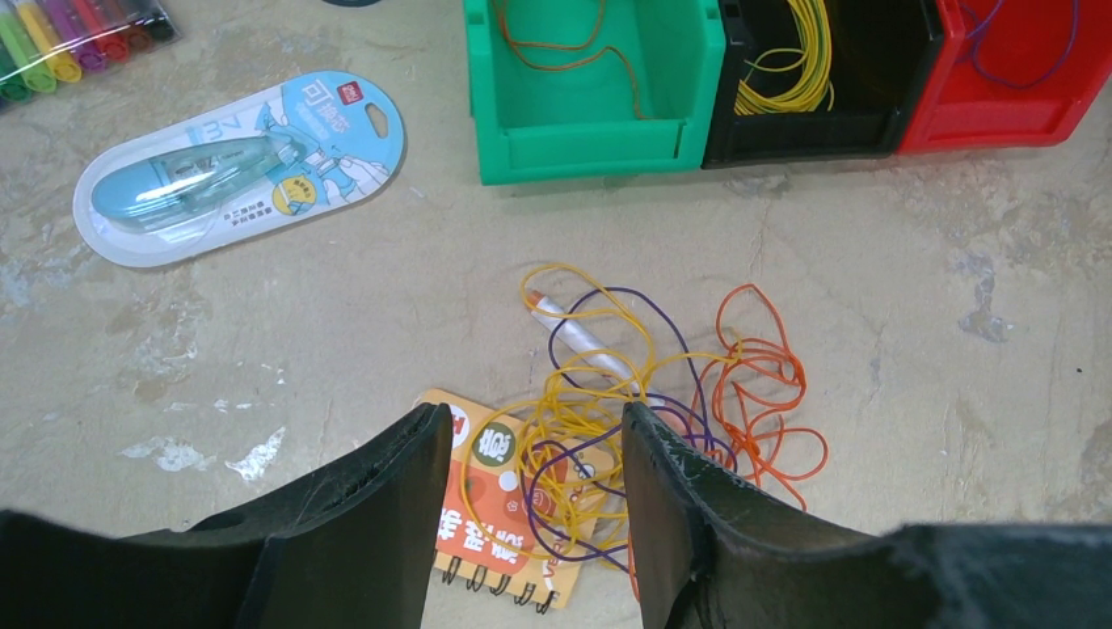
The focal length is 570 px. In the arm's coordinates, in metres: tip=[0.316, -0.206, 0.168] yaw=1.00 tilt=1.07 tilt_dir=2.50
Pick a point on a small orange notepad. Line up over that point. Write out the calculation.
Small orange notepad: at (538, 579)
Spot straight below the gripper: (509, 433)
Offset right in the picture ≈ 0.017 m
Offset up in the picture ≈ -0.070 m
Picture right, in the arm's axes = (cos(yaw), sin(yaw)) = (cos(1.00), sin(1.00)) = (0.540, 0.841)
Picture up, in the arm's axes = (-sin(yaw), cos(yaw)) = (-0.841, 0.540)
Move = offset right * picture right + offset up * picture up = 0.017 * (0.540, 0.841) + (-0.070) * (-0.841, 0.540) = (0.068, -0.024) m
Target = tip + move = (0.316, -0.206) + (0.068, -0.024) = (0.384, -0.230) m
Distance to move = sqrt(0.068^2 + (-0.024)^2) = 0.072 m
Lined up already (within 0.02 m)? 0.072 >= 0.02, so no
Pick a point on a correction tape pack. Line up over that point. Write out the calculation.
Correction tape pack: at (291, 153)
Spot straight below the gripper: (509, 433)
Offset right in the picture ≈ -0.120 m
Offset up in the picture ≈ 0.145 m
Picture right, in the arm's axes = (cos(yaw), sin(yaw)) = (cos(1.00), sin(1.00)) = (0.540, 0.841)
Picture up, in the arm's axes = (-sin(yaw), cos(yaw)) = (-0.841, 0.540)
Move = offset right * picture right + offset up * picture up = -0.120 * (0.540, 0.841) + 0.145 * (-0.841, 0.540) = (-0.187, -0.023) m
Target = tip + move = (0.316, -0.206) + (-0.187, -0.023) = (0.129, -0.229) m
Distance to move = sqrt((-0.187)^2 + (-0.023)^2) = 0.188 m
Lined up already (within 0.02 m)? 0.188 >= 0.02, so no
